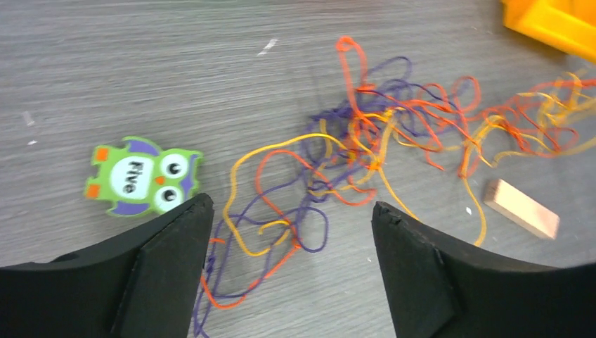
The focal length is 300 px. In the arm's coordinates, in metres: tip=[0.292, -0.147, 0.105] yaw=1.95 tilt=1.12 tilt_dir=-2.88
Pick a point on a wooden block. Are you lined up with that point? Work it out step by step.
Wooden block: pixel (505, 198)
Spot straight below the gripper: (264, 220)
Error right in the image ≈ 0.225 m
Error up in the image ≈ 0.022 m
Image right, in the arm's axes = (cos(yaw), sin(yaw)) = (cos(1.95), sin(1.95)) = (-0.370, 0.929)
Image up, in the arm's axes = (-sin(yaw), cos(yaw)) = (-0.929, -0.370)
Move = error right · image right + error up · image up = 0.225 · (-0.370, 0.929) + 0.022 · (-0.929, -0.370) = (-0.104, 0.201) m
Goal = tip + move = (0.292, -0.147) + (-0.104, 0.201) = (0.188, 0.054) m
Length of the move = √((-0.104)² + 0.201²) = 0.226 m
Lined up (within 0.02 m)? 0.226 ≥ 0.02, so no
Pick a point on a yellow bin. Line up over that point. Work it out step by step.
Yellow bin: pixel (557, 21)
Spot straight below the gripper: (264, 220)
Error right in the image ≈ 0.288 m
Error up in the image ≈ 0.203 m
Image right, in the arm's axes = (cos(yaw), sin(yaw)) = (cos(1.95), sin(1.95)) = (-0.370, 0.929)
Image up, in the arm's axes = (-sin(yaw), cos(yaw)) = (-0.929, -0.370)
Move = error right · image right + error up · image up = 0.288 · (-0.370, 0.929) + 0.203 · (-0.929, -0.370) = (-0.295, 0.192) m
Goal = tip + move = (0.292, -0.147) + (-0.295, 0.192) = (-0.003, 0.045) m
Length of the move = √((-0.295)² + 0.192²) = 0.352 m
Lined up before the move (within 0.02 m)? 0.352 ≥ 0.02, so no
